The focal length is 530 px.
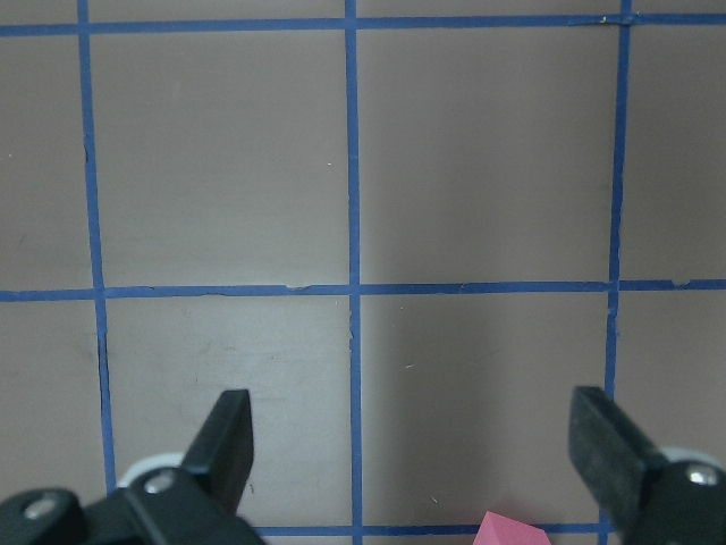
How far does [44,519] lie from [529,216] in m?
0.451

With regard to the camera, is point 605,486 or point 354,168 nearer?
point 605,486

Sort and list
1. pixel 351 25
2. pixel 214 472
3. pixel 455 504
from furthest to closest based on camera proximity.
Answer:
1. pixel 455 504
2. pixel 351 25
3. pixel 214 472

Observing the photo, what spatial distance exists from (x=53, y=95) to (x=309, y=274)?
28.0 cm

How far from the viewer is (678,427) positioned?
50.3 cm

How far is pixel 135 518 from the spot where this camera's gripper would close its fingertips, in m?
0.086

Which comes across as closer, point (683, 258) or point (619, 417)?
point (619, 417)

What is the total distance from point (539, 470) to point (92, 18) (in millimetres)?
584

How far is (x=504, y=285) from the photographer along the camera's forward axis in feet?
1.609

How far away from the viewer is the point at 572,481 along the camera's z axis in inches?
20.06

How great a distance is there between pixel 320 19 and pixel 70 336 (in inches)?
14.65

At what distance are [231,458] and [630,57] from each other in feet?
1.613

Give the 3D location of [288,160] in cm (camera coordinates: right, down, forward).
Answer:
(-7.6, -10.0, 48.1)

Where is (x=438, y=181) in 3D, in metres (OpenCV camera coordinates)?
(0.060, -0.081, 0.482)

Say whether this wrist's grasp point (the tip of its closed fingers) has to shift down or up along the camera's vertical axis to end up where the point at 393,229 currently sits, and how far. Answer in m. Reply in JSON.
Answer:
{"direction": "up", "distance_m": 0.076}

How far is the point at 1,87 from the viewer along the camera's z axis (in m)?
0.476

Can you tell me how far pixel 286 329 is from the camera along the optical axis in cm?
49.7

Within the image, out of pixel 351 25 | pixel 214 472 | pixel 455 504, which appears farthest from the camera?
pixel 455 504

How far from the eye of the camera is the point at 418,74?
1.549 feet

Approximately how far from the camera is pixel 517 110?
0.475 metres

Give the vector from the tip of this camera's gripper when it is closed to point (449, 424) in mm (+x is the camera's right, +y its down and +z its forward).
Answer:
(62, 107, 346)

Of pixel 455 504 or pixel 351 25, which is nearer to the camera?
pixel 351 25

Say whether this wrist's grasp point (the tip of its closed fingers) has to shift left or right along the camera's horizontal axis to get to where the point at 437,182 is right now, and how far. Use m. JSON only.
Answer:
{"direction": "right", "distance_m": 0.047}

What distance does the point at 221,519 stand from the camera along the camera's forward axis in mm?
82

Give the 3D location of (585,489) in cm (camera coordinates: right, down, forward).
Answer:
(20.6, 21.1, 51.0)

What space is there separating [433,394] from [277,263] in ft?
0.628

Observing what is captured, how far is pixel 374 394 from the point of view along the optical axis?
0.503 m
